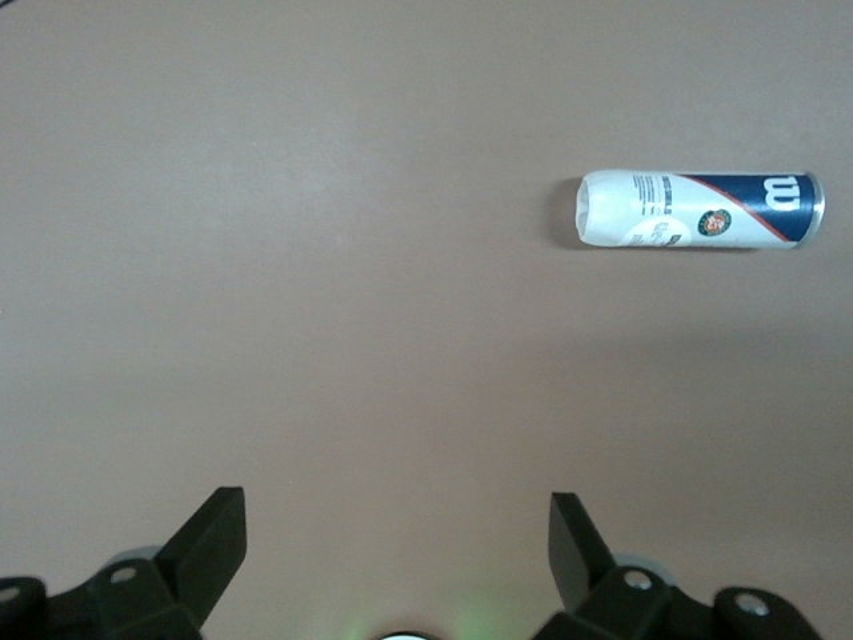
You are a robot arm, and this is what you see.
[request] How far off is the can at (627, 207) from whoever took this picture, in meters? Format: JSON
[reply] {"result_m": 0.487}
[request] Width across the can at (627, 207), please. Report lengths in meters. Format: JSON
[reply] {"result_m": 0.068}
